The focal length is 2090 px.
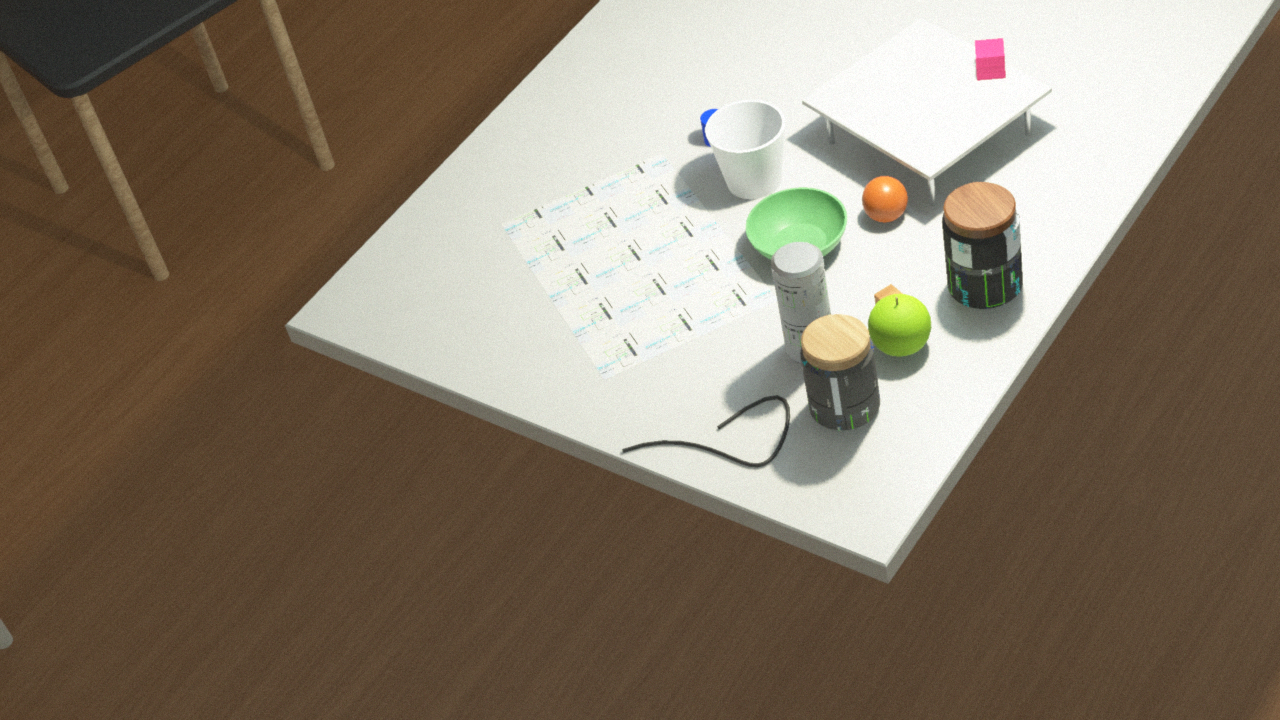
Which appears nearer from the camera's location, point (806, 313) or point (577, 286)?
point (806, 313)

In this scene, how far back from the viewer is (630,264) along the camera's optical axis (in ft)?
7.70

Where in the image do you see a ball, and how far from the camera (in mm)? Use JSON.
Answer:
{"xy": [884, 199], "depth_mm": 2288}

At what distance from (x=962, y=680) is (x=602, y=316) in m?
0.94

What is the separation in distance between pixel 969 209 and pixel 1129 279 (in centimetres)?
134.2

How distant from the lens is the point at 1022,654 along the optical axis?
2.94m

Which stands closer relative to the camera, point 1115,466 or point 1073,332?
point 1115,466

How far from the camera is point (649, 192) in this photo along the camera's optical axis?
95.51 inches

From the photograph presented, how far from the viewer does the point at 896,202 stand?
229.1 cm

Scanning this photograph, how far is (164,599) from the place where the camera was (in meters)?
3.28

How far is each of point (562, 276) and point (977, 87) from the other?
0.51 metres

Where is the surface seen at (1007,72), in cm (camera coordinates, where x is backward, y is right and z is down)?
(-236.3, 41.5, -32.5)

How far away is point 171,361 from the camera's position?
3.66m

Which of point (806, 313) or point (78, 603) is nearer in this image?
point (806, 313)

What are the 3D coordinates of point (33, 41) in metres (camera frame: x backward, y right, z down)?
(-3.592, -1.042, -0.547)

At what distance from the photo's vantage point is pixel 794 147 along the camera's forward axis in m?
2.44

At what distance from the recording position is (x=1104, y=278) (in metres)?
3.42

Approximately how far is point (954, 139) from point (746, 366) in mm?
353
